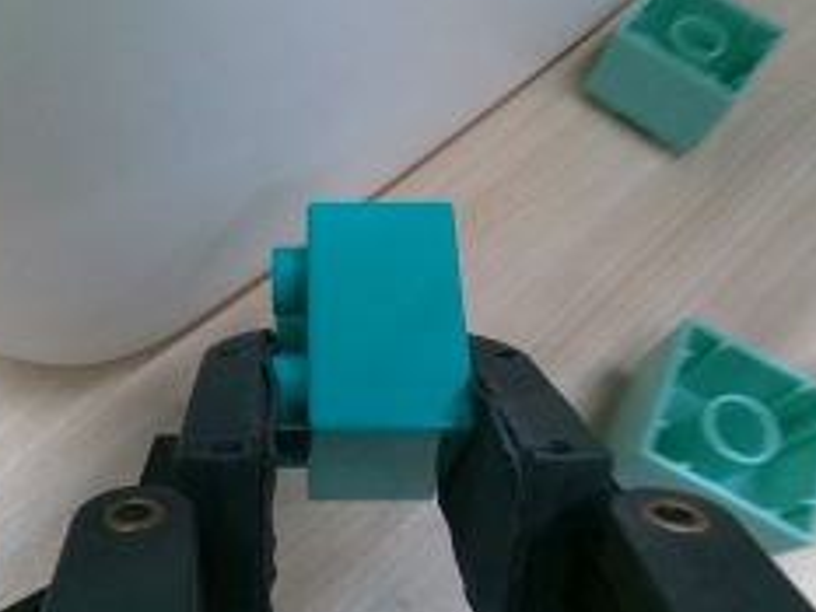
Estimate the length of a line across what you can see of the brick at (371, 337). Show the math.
Actual span ~ 3.5 cm
Edges: (367, 204), (376, 498)
Span in pixels = sqrt((376 - 367)**2 + (498 - 204)**2) = 294 px
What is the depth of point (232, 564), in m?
0.07
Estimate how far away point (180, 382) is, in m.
0.15
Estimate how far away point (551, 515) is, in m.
0.07
